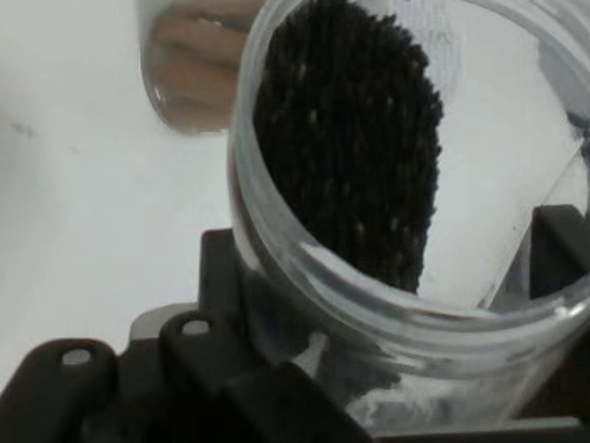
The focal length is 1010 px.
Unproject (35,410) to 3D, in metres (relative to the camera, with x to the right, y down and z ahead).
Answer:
(-0.032, 0.023, 0.125)

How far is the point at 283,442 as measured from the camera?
0.358 feet

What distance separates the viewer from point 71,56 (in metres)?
0.393

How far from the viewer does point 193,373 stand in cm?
13.1

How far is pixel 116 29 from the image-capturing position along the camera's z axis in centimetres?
41.3

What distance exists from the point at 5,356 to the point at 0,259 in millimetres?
35

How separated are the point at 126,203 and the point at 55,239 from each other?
0.041 m

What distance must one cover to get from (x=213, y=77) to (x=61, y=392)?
0.960ft

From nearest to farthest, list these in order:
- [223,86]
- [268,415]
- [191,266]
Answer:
[268,415] < [223,86] < [191,266]

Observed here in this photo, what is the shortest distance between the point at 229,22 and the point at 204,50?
0.052 feet

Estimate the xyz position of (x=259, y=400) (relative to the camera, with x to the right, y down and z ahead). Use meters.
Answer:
(-0.004, 0.020, 0.117)

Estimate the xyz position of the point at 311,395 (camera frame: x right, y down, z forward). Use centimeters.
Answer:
(0.2, 2.0, 11.7)

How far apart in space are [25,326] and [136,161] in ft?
0.284

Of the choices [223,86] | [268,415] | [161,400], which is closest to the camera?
[268,415]

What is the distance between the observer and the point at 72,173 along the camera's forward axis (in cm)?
39.5

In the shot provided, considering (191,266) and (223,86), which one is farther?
(191,266)

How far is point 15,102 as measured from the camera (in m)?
0.371

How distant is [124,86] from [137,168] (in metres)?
0.035

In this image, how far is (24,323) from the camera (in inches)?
14.80

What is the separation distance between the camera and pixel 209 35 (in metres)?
0.411

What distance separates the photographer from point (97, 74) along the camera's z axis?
1.329 ft

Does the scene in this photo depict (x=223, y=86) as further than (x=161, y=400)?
Yes
